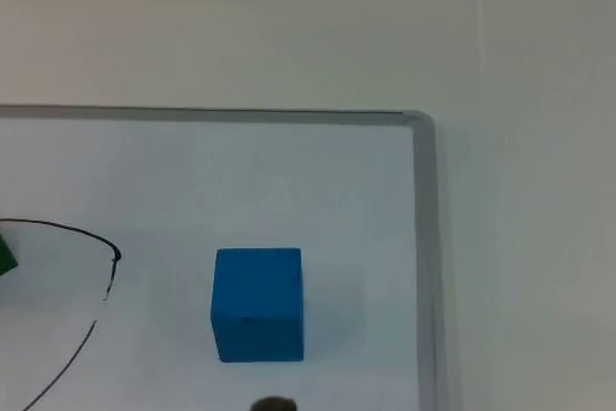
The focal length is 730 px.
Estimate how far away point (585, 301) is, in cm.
44.9
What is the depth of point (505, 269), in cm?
46.7
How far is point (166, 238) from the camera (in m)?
0.498
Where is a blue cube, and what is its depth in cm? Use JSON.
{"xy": [259, 281], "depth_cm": 40.3}
